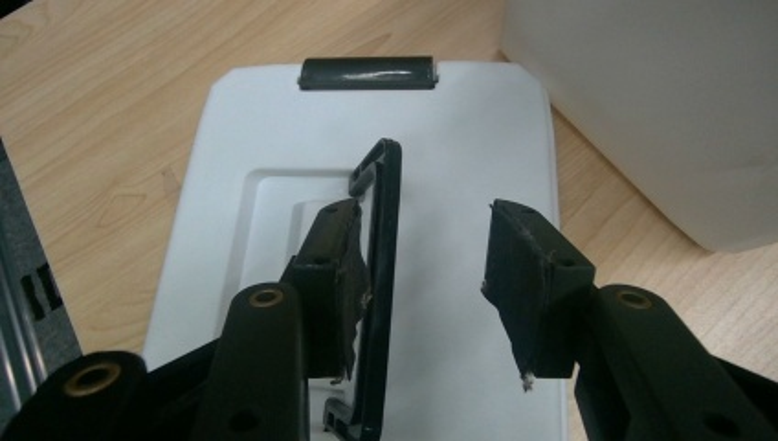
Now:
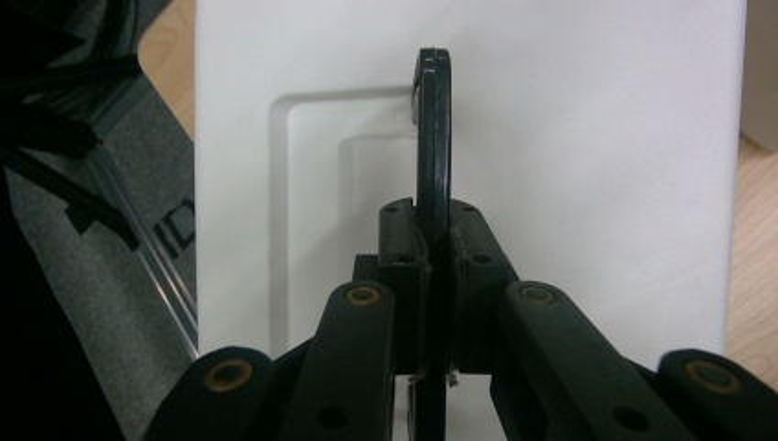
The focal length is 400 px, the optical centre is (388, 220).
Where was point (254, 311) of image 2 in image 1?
out of view
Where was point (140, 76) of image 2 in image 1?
hidden
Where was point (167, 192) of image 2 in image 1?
hidden
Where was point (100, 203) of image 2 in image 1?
out of view
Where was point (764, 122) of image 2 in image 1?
[701, 211]
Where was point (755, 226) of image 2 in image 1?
hidden
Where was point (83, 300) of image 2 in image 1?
out of view
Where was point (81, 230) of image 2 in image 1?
out of view
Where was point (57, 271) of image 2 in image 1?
out of view
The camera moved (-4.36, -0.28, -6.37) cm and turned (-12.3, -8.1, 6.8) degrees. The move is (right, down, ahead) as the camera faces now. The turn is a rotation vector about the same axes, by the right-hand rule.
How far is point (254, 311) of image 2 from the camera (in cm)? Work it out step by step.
Same point in image 1: out of view, so can't triangulate
Estimated depth: about 18.6 cm
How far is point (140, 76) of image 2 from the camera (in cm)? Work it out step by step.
Same point in image 1: hidden, so can't triangulate
Estimated depth: about 114.9 cm
